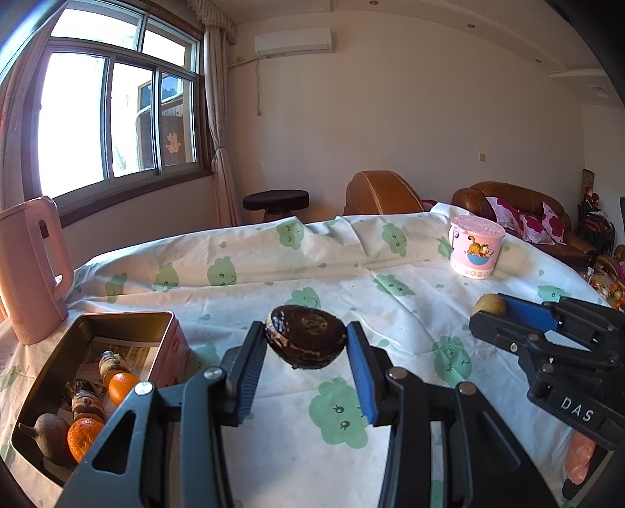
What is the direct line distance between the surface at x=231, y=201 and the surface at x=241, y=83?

1.3 metres.

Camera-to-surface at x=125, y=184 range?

1.1 metres.

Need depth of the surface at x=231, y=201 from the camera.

2.2 metres.

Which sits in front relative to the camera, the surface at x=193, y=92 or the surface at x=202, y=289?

The surface at x=202, y=289.

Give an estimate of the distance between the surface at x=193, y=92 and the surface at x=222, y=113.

0.4 metres.

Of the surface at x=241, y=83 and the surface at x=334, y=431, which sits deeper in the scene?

The surface at x=241, y=83.

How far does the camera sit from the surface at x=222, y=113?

1.8 metres.

